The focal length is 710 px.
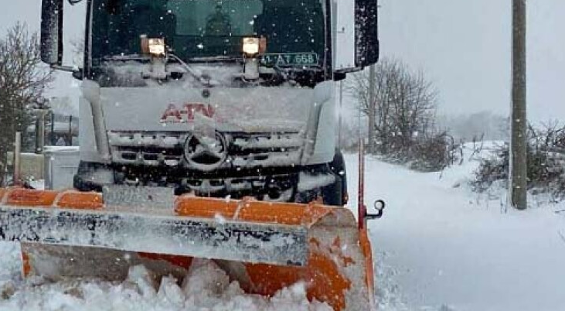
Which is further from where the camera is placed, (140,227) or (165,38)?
(165,38)

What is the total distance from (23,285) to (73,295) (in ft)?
1.88

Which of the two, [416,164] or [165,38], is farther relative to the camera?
[416,164]

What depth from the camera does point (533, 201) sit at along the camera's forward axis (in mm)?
12203

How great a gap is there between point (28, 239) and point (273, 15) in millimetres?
2711

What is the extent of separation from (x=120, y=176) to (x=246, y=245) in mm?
1764

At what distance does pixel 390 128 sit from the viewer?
35965 millimetres

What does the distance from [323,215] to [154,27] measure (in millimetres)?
2544

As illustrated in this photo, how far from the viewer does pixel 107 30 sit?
5.76m

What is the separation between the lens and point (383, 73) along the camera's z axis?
41.0 m

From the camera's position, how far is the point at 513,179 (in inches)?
453

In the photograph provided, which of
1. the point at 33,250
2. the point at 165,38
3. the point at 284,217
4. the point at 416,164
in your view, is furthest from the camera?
the point at 416,164

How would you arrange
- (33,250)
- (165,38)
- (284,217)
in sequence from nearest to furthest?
(284,217) < (33,250) < (165,38)

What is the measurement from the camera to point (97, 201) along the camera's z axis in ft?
13.9

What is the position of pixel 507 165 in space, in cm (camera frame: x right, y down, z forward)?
(422, 19, 1393)

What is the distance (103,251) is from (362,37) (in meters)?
2.79

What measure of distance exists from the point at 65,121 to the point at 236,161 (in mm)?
21920

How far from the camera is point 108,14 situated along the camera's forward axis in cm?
579

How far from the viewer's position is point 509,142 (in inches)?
461

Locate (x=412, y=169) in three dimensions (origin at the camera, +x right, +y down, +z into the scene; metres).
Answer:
(4.43, 0.47, 25.06)

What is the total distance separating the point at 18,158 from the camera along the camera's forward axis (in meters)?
4.69

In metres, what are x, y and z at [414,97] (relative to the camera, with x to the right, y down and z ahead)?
(6.87, -3.00, 38.26)

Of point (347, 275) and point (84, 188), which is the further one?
point (84, 188)
